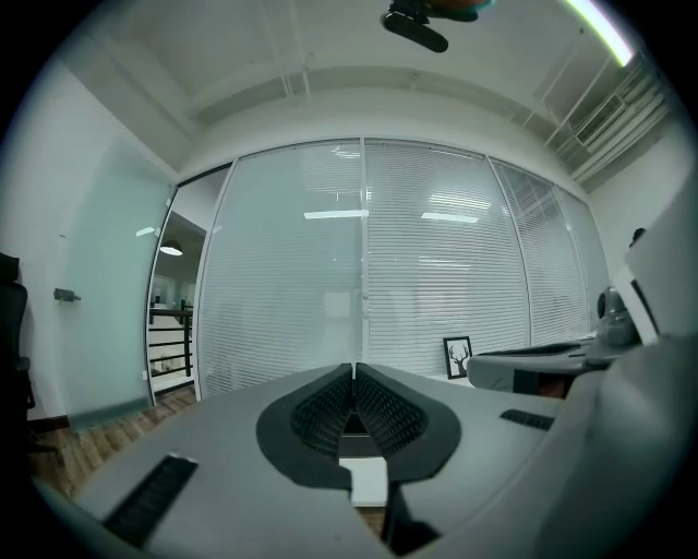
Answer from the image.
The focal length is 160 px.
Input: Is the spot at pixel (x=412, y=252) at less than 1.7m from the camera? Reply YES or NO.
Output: YES
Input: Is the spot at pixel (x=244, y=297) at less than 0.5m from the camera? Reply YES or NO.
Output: NO
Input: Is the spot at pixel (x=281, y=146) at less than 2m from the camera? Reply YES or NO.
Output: YES
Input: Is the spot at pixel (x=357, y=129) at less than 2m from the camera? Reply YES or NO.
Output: YES
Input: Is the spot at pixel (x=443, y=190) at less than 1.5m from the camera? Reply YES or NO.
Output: YES
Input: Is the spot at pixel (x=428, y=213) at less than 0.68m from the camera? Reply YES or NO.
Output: NO
